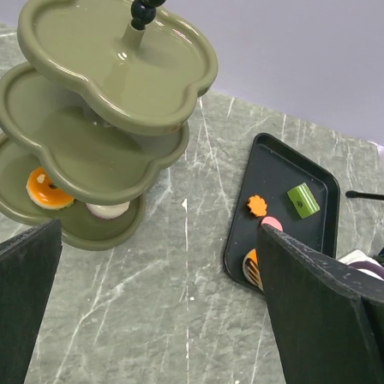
Which way, and how far, should the hand shift sideways to be centered on the orange pastry at x=44, y=187? Use cm. No need to be exact. Looks like 18 cm to the left.
would 34 cm of forward travel leave the gripper short of the orange pastry at x=44, y=187
(Y/N) N
